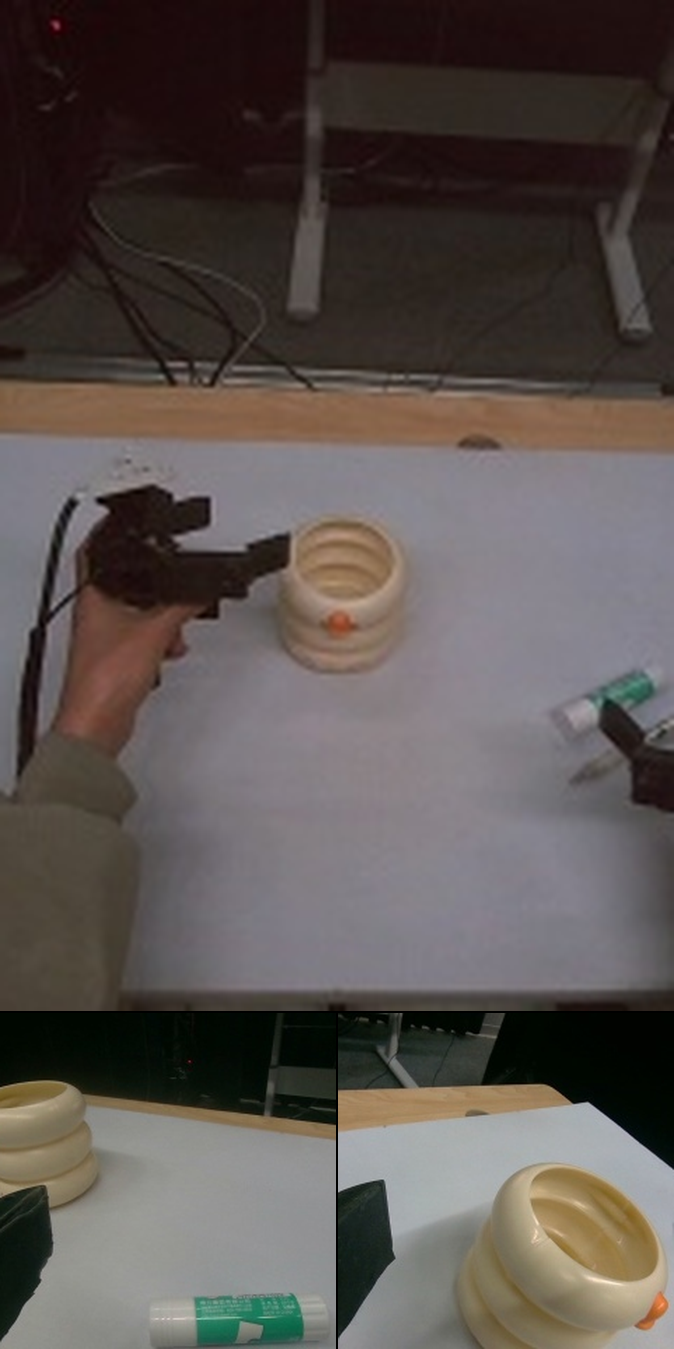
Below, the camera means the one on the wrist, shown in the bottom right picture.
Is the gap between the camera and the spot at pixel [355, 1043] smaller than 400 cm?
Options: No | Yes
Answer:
Yes
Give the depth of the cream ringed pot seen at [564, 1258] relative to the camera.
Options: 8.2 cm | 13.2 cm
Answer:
13.2 cm
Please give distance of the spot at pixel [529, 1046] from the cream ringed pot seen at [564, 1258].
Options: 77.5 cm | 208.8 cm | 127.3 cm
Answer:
127.3 cm
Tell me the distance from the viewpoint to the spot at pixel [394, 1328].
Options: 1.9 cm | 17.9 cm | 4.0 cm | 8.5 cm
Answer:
17.9 cm
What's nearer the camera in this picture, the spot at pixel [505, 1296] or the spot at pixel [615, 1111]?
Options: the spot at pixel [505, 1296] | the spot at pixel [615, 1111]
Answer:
the spot at pixel [505, 1296]
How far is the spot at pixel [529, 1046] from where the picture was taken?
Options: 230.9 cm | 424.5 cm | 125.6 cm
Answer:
125.6 cm
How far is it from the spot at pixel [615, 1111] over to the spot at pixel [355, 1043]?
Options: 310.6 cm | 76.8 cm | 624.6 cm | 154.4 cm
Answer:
154.4 cm
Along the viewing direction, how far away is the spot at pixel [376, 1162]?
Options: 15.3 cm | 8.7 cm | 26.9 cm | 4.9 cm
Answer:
26.9 cm
